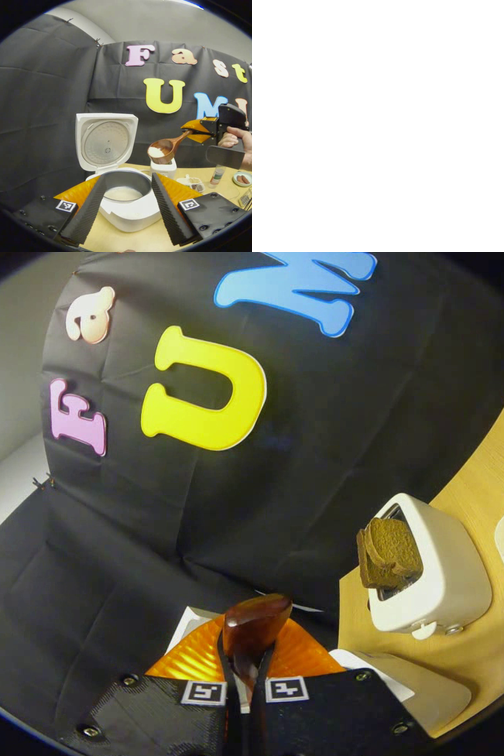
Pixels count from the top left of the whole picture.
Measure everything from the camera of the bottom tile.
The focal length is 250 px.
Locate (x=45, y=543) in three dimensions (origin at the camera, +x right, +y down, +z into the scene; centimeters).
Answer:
(-84.8, 18.4, 75.9)

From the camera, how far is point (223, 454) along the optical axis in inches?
22.60

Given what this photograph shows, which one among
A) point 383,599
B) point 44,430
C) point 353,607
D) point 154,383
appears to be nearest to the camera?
point 383,599

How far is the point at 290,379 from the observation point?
0.44m

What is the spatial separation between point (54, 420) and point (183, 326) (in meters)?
0.59

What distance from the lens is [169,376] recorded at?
488mm

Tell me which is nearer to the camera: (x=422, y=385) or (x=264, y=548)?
(x=422, y=385)

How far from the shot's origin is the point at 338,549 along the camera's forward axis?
644mm

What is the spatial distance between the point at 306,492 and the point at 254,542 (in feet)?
0.75

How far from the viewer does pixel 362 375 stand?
1.282ft

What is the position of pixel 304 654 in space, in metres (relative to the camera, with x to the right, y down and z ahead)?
(0.023, 0.074, 0.088)

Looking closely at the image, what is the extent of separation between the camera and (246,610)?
92mm

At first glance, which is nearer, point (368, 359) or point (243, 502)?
point (368, 359)

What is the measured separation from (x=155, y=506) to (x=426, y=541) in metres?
0.69

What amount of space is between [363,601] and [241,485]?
459 millimetres

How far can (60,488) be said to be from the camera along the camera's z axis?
2.436ft

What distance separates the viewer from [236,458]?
0.57 metres
